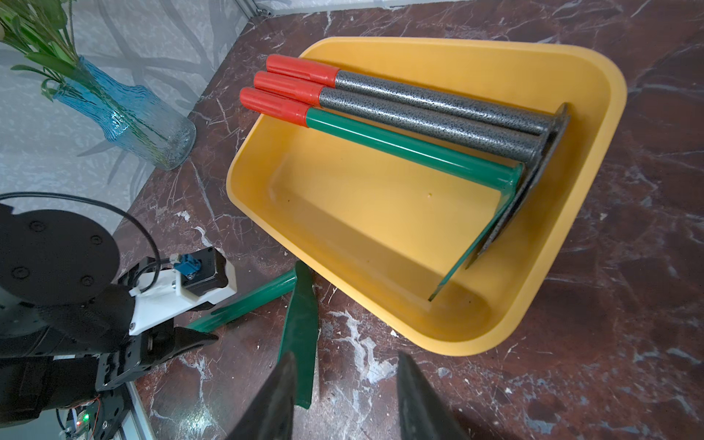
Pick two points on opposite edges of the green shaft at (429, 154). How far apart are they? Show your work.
Real size ≈ 22.8 cm
Endpoints: (306, 121), (518, 179)
Apparent size = √((518 − 306)² + (179 − 121)²) = 220 px
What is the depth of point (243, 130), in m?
0.485
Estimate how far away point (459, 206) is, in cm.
25.9
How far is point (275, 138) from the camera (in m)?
0.368
